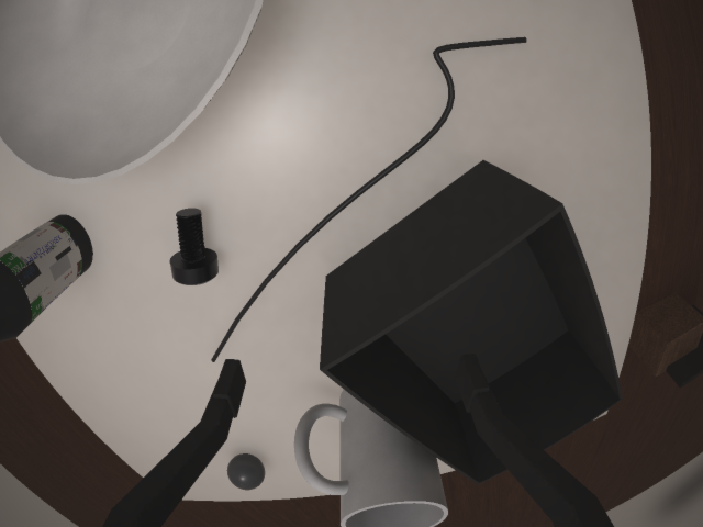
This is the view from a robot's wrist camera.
(1) How far off is the bolt located at (x=192, y=251) from the bottle located at (x=40, y=271), in millimeters? Tell me briefly.
Solution: approx 105 millimeters
(2) Is the distance from the camera to the bin located at (x=472, y=321) greater than the distance to the bolt located at (x=192, y=251)? True or false?
Solution: true
(3) How far does the camera sit from the spot at pixel (x=13, y=104), in millimeters? Tell me briefly.
Solution: Roughly 123 millimeters.
